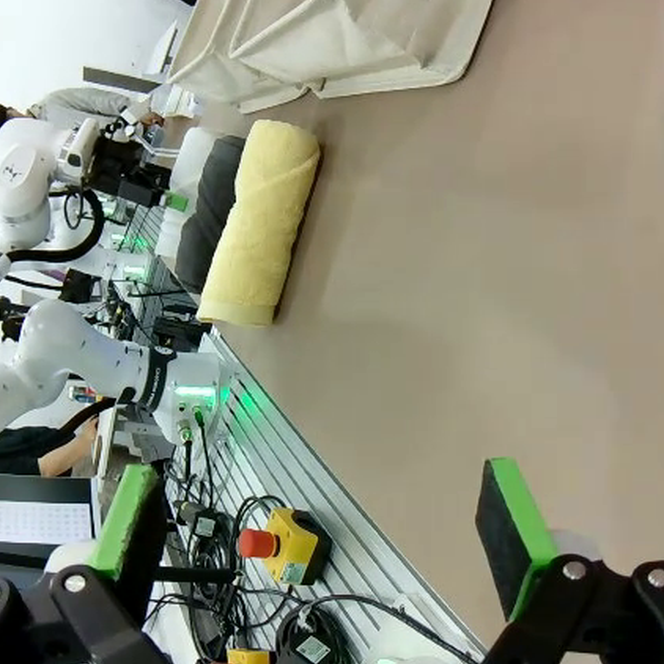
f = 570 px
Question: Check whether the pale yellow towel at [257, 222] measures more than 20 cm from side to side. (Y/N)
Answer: N

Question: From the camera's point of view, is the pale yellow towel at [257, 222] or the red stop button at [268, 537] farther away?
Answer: the red stop button

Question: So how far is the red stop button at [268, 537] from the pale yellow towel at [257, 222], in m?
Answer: 0.381 m

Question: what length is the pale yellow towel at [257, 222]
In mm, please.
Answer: 211 mm

